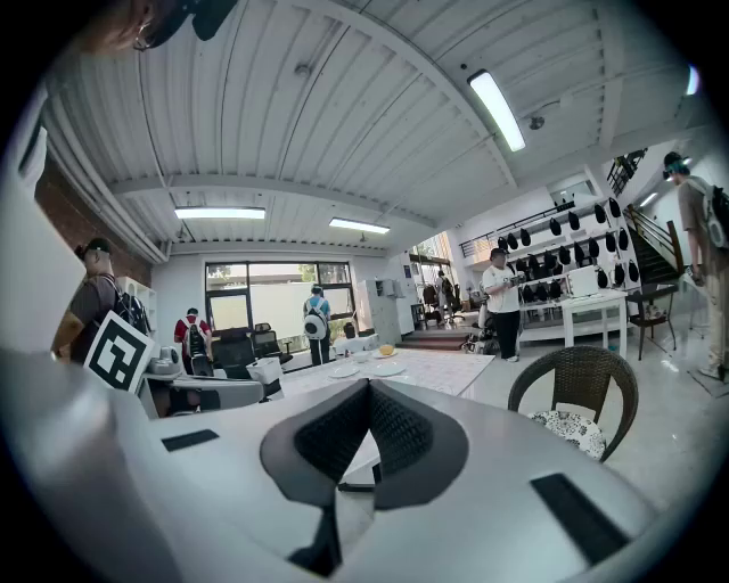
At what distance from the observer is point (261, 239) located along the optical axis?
3.30 m

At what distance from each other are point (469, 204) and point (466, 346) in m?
2.95

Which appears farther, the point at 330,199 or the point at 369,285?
the point at 369,285

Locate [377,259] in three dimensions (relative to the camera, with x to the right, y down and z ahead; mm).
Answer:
(259, -1097, 5265)

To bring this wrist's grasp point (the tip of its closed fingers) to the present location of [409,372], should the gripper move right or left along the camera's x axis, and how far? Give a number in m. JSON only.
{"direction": "right", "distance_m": 0.172}

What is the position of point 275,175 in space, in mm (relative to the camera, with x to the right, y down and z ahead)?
(-1219, -1538, 1813)

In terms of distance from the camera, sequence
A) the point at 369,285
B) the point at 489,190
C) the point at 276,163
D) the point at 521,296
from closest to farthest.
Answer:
the point at 276,163 → the point at 521,296 → the point at 489,190 → the point at 369,285

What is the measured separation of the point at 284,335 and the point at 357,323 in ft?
6.34

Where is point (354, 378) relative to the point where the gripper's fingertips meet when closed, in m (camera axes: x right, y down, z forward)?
(-0.057, 0.317, 0.607)

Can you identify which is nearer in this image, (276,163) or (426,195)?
(276,163)

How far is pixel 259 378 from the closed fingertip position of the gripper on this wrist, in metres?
2.07

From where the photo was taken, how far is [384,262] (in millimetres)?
5391

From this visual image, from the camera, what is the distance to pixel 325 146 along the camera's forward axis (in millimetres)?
1580

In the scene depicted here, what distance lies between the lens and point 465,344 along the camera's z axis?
276.3 cm

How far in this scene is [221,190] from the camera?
1700mm

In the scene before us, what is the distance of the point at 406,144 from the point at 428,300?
14.673ft

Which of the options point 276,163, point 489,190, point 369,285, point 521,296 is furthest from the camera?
point 369,285

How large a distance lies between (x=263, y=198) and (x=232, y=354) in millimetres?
2191

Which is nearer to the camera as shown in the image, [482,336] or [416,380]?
[416,380]

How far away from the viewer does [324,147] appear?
5.214 ft

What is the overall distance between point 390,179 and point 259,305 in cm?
357.4

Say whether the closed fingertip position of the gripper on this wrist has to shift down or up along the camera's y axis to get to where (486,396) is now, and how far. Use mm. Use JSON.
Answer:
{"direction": "down", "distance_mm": 1005}

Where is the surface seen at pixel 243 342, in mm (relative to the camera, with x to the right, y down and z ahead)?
(-1506, 571, 1757)

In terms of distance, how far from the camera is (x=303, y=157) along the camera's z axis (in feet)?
5.46

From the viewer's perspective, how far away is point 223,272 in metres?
3.08

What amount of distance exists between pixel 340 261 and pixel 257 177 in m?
3.14

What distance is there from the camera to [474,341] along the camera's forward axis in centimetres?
257.0
